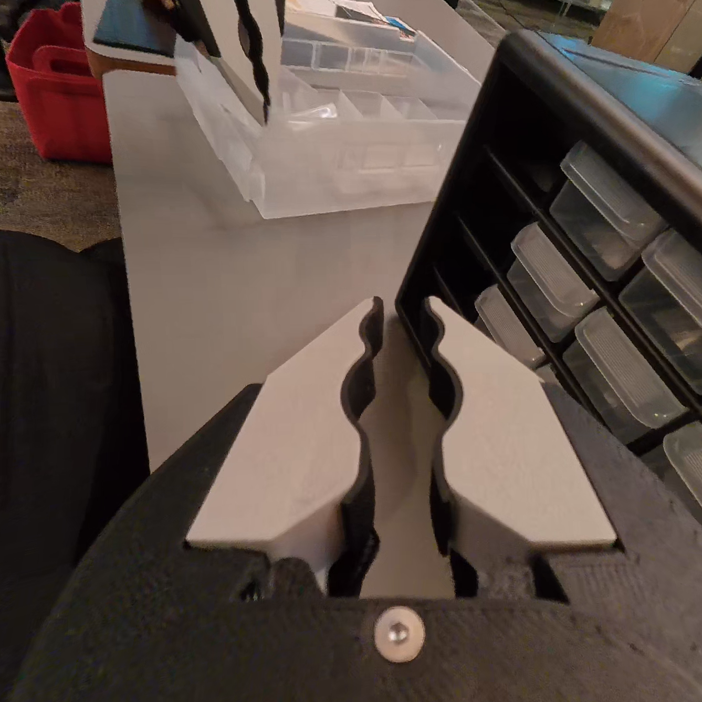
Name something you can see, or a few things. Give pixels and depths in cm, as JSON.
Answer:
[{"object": "black cabinet", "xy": [664, 121], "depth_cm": 15.9}, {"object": "red bin", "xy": [58, 100], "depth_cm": 122.1}, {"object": "grey table", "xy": [238, 301], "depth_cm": 34.0}]

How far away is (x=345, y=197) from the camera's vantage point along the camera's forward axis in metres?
0.42

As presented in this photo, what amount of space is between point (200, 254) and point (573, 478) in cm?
34.6

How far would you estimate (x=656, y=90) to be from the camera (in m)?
0.19

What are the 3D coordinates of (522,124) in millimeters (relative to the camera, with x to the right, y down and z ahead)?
(93, -121, 210)

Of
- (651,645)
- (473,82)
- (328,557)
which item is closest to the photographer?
(651,645)

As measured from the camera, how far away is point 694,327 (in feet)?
0.47

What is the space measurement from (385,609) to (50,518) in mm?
246

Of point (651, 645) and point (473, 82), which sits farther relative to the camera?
point (473, 82)

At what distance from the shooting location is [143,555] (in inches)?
2.61

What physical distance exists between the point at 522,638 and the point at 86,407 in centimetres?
28.5

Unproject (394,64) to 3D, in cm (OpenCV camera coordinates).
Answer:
(6.2, -37.0, 53.0)

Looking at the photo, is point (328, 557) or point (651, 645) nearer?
point (651, 645)

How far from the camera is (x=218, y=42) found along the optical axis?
31.9 cm

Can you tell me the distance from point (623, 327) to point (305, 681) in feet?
0.59

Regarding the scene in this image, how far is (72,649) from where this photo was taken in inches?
2.24

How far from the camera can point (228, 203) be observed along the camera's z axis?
40.4cm

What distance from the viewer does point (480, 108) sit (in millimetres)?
221
